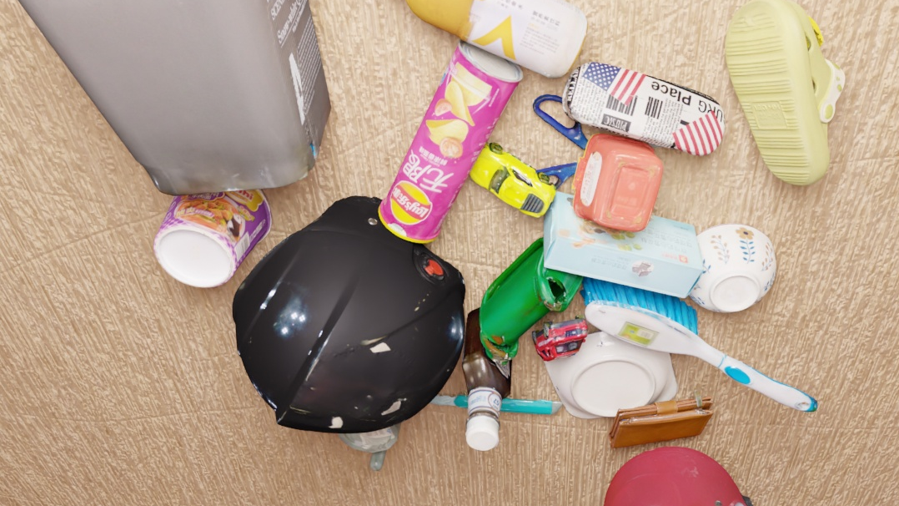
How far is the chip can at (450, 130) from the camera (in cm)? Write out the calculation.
Opposite edges: (493, 54), (397, 236)
True span across the line of sight: about 20.9 cm
Span in the image = sqrt((493 - 397)^2 + (236 - 54)^2) = 206 px
Focal length: about 770 px
Depth = focal length * true span / span in the image = 770 * 20.9 / 206 = 78.1 cm
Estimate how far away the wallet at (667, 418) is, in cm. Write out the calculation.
Opposite edges: (609, 431), (712, 412)
True span across the line of sight: about 14.2 cm
Span in the image = sqrt((712 - 609)^2 + (431 - 412)^2) = 105 px
Depth = focal length * true span / span in the image = 770 * 14.2 / 105 = 104.1 cm
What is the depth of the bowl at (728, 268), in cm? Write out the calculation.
Opposite edges: (733, 223), (733, 312)
True span across the line of sight: about 10.3 cm
Span in the image = 312 - 223 = 89 px
Depth = focal length * true span / span in the image = 770 * 10.3 / 89 = 89.1 cm
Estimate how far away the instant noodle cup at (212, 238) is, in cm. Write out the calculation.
Opposite edges: (158, 229), (270, 229)
True span across the line of sight: about 12.3 cm
Span in the image = 270 - 158 = 112 px
Depth = focal length * true span / span in the image = 770 * 12.3 / 112 = 84.6 cm
